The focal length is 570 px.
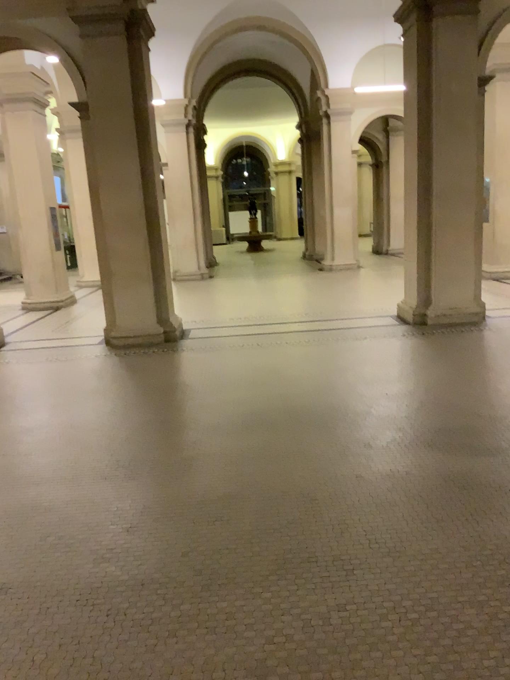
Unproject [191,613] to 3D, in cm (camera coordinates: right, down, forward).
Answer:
(-26, 119, 239)

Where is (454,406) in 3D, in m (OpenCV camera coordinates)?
(1.62, 0.60, 4.56)

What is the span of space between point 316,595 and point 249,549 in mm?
465

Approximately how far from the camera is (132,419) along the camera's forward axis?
4688 millimetres

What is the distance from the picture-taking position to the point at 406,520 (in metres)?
2.99

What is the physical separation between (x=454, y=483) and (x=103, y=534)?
2.03m

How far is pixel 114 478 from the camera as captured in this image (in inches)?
145

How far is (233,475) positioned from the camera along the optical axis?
363 centimetres

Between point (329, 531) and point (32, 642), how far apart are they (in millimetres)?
1463

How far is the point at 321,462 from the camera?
3742 millimetres

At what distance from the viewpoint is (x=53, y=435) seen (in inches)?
175

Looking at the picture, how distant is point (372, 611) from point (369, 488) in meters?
1.05

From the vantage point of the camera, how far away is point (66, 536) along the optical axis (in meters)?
3.05

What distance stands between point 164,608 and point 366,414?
8.23 feet

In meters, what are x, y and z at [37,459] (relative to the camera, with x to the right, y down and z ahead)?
(-1.55, 0.91, 4.05)

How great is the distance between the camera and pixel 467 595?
7.89 ft

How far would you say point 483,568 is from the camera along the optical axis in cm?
257
